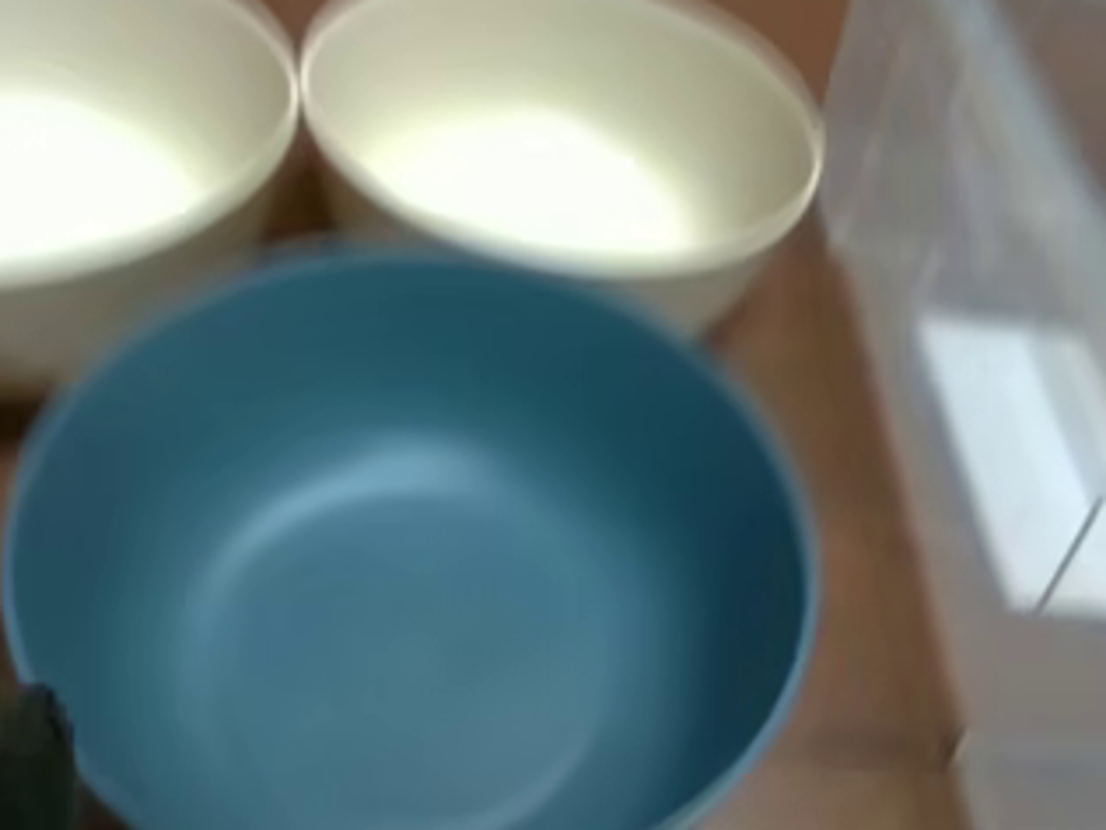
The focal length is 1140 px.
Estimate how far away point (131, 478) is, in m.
0.26
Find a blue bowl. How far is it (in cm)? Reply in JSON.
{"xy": [411, 579], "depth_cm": 30.2}
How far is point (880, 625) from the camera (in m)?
0.32
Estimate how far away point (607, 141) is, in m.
0.44
